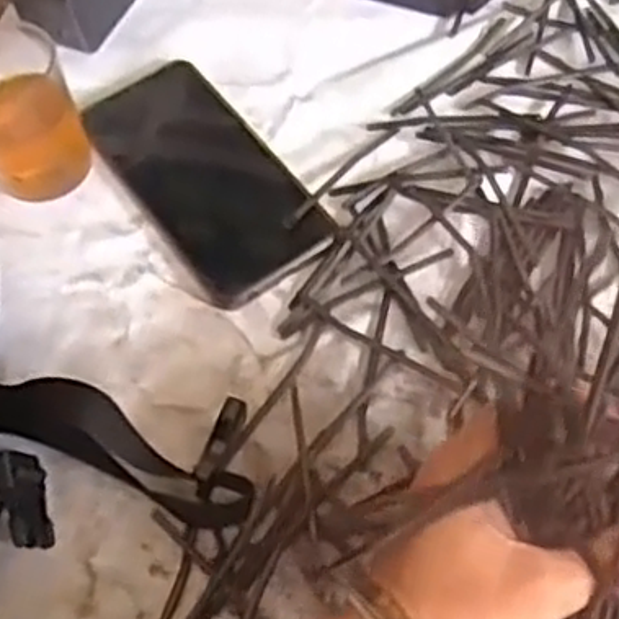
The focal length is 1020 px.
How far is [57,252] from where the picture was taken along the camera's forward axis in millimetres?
552

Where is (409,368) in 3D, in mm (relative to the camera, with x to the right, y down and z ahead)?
(48, 28, 495)

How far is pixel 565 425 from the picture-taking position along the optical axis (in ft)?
1.081

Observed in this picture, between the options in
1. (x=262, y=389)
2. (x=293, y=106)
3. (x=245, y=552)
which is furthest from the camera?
(x=293, y=106)

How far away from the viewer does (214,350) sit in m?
0.511

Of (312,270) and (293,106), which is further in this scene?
(293,106)

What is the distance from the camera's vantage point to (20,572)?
455 mm

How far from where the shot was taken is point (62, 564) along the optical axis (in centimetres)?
45.5

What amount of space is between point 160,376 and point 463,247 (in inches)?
6.52

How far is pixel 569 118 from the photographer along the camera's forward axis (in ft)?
1.859

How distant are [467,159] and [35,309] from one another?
24.1 cm

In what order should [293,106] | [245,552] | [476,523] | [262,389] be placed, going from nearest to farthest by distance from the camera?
[476,523] → [245,552] → [262,389] → [293,106]

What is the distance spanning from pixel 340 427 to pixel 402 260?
0.096 metres

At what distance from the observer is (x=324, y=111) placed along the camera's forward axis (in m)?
0.591

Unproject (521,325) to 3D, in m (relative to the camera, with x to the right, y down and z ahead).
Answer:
(0.105, 0.008, 0.499)

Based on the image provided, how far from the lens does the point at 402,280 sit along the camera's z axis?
516mm

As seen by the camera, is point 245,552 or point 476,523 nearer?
point 476,523

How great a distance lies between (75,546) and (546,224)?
27.7cm

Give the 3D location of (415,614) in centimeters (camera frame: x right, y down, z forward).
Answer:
(3.6, 10.4, 35.0)

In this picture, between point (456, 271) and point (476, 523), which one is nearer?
point (476, 523)

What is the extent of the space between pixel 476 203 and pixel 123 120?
749mm

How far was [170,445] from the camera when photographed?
0.482 meters

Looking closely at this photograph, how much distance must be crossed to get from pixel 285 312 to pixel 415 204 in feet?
0.301
